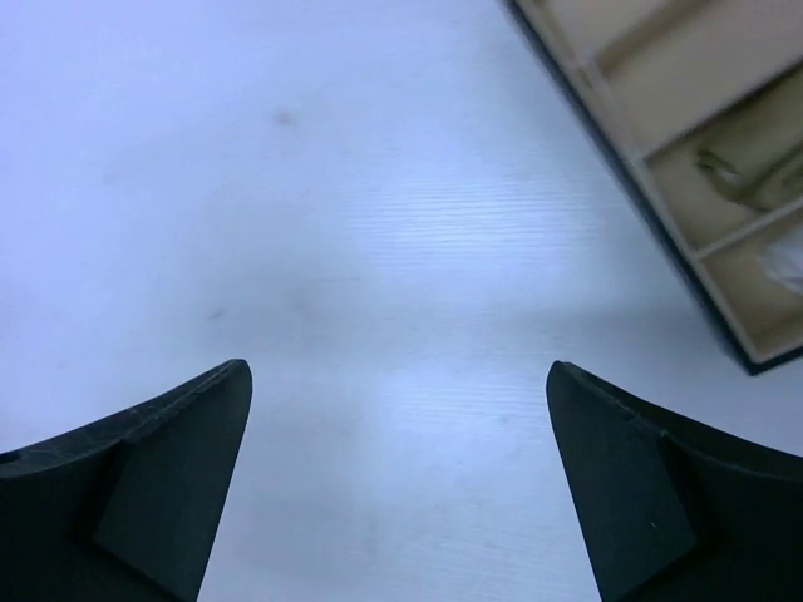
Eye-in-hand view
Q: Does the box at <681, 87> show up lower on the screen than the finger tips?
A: no
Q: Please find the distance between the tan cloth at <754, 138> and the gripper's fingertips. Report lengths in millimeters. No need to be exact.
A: 223
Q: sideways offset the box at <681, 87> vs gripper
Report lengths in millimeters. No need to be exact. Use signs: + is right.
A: +158
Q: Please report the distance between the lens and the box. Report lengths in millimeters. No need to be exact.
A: 268
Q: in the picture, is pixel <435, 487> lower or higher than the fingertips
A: lower
